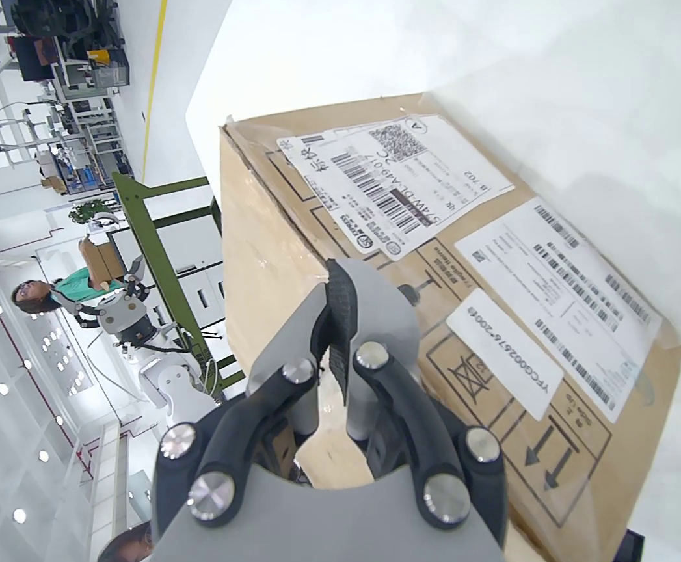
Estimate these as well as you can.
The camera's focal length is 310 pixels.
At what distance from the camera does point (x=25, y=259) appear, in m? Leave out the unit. 5.489
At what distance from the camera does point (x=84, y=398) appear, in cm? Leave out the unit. 552.8
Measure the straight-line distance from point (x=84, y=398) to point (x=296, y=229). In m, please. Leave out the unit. 7.551
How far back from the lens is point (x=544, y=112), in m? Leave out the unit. 0.176
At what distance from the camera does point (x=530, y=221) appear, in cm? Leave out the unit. 17.5
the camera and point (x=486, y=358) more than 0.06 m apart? Yes
